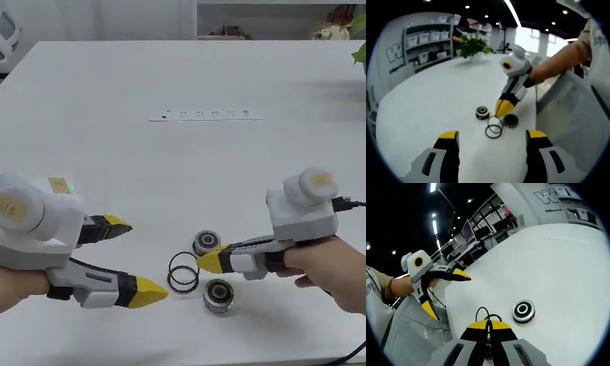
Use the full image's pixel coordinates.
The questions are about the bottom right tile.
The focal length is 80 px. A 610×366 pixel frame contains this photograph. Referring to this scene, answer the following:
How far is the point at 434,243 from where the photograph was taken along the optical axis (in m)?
3.315

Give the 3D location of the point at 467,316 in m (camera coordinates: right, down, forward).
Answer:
(-0.059, 0.103, 0.203)

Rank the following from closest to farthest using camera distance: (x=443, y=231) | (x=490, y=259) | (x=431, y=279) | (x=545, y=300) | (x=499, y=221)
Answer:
(x=545, y=300) → (x=431, y=279) → (x=490, y=259) → (x=499, y=221) → (x=443, y=231)

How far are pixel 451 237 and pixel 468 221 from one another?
4660mm

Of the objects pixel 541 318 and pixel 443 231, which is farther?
pixel 443 231

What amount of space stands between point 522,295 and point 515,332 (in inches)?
3.25

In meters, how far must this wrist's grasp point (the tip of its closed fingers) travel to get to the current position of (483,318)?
0.060

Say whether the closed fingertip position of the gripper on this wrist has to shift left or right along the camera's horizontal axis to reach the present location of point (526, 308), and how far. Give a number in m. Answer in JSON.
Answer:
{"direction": "right", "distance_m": 0.059}

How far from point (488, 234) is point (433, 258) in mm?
3602

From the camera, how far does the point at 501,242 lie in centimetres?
69.5

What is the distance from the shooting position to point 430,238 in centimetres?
268.8

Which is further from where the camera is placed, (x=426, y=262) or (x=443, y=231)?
(x=443, y=231)

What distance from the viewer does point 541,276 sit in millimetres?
174

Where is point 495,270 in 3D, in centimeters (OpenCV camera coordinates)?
(2.4, -3.7, 32.7)

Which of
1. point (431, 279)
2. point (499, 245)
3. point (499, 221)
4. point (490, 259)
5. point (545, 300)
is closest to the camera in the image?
point (545, 300)

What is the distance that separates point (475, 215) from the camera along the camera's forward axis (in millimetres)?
3086

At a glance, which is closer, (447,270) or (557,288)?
(557,288)

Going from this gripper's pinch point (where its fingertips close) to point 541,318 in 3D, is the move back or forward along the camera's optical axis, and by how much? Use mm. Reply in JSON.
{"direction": "back", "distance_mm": 20}

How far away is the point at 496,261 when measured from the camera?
393mm

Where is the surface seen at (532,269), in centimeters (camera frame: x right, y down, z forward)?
(12.7, -2.9, 21.1)

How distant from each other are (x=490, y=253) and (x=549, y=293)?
508 millimetres

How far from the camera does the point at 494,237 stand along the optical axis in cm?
180.5

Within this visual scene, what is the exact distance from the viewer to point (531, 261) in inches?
9.57

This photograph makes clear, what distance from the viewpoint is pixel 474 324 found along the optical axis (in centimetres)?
8.3

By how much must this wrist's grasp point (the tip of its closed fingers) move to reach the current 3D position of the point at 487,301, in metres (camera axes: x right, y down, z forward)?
(-0.007, -0.002, 0.086)

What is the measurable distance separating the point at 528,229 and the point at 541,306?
2.903ft

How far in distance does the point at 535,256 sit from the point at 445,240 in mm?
5123
